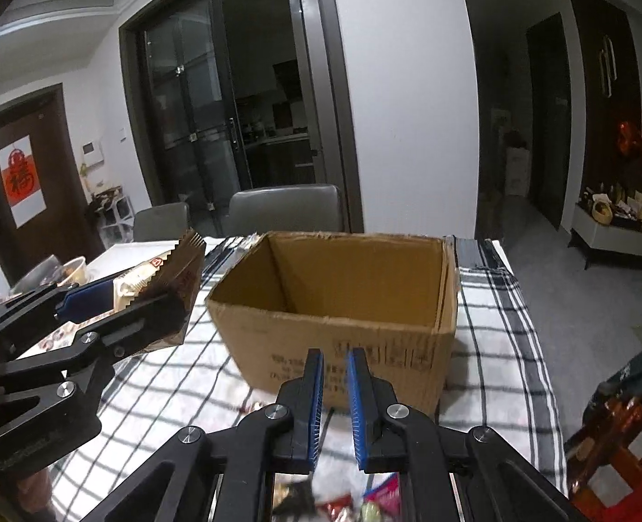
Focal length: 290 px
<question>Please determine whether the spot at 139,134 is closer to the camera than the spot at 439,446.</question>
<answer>nope</answer>
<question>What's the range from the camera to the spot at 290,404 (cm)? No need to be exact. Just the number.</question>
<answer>8</answer>
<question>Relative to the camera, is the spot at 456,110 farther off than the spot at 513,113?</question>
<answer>nope</answer>
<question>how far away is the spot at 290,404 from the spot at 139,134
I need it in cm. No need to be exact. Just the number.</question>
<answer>224</answer>
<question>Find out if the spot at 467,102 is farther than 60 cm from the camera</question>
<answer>yep</answer>
